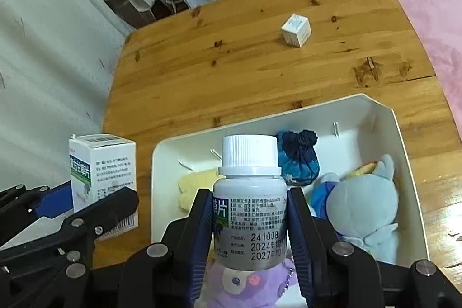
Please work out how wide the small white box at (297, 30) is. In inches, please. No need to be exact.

2 in

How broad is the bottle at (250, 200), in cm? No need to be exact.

3 cm

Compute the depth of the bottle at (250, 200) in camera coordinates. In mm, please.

102 mm

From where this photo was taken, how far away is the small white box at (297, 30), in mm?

441 mm

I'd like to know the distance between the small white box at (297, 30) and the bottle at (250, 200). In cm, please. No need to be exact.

39 cm

